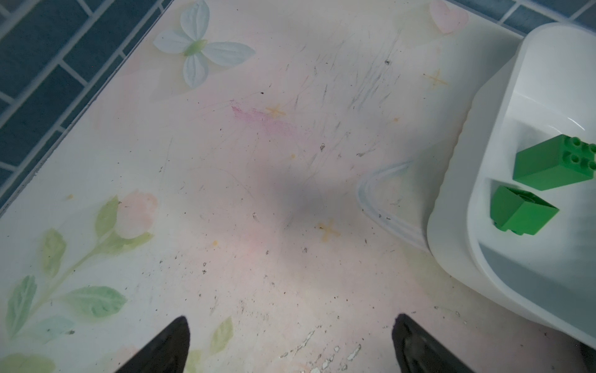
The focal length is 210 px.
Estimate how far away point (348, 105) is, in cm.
24.5
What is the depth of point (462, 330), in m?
0.198
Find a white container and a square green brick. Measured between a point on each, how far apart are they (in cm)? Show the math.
White container: at (535, 273), depth ≈ 20.7 cm
Square green brick: at (520, 211), depth ≈ 19.1 cm
Gap across the image ≈ 6.7 cm
Depth gap = 20.7 - 19.1 = 1.6 cm
Distance = √(gap across the image² + depth gap²) = √(6.7² + 1.6²) = 6.9 cm
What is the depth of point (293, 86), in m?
0.248
